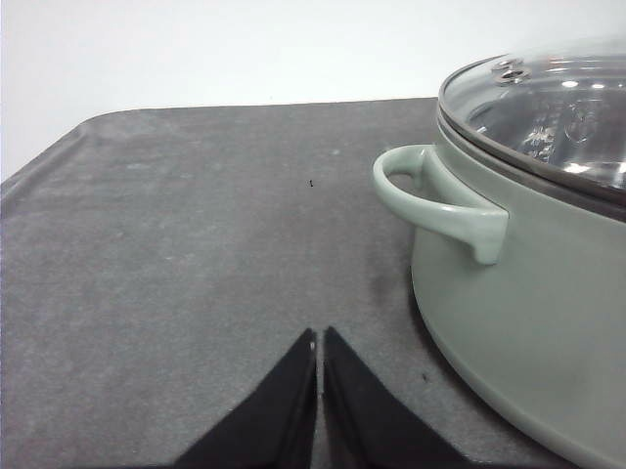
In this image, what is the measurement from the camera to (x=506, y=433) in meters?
0.227

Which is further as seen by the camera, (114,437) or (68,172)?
(68,172)

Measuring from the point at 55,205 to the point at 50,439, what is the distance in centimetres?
29.1

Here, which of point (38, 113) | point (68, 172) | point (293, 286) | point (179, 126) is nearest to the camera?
point (293, 286)

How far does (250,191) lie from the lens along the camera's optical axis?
18.40 inches

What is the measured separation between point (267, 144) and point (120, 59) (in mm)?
295

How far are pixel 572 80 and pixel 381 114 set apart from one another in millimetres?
383

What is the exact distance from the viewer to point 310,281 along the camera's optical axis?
337 millimetres

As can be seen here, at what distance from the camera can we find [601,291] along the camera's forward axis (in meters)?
0.152

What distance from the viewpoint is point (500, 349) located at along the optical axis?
198mm

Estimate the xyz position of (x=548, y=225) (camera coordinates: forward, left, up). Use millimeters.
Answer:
(158, -79, 3)

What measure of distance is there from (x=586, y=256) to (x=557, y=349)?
0.044 metres

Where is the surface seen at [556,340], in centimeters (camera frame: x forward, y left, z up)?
(17.3, -8.9, -4.1)

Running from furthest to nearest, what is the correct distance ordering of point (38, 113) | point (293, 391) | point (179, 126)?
point (38, 113) > point (179, 126) > point (293, 391)

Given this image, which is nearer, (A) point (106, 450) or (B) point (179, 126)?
(A) point (106, 450)

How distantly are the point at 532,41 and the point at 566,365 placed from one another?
2.147 ft

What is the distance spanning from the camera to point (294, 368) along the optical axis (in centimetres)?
10.1

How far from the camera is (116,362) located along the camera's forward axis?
27.8cm

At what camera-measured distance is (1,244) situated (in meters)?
0.397

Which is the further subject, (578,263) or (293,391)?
(578,263)

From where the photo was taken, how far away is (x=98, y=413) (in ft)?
0.813

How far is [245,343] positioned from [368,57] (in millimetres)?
540

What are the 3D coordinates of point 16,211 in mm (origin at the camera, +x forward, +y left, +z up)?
(449, 311, 22)
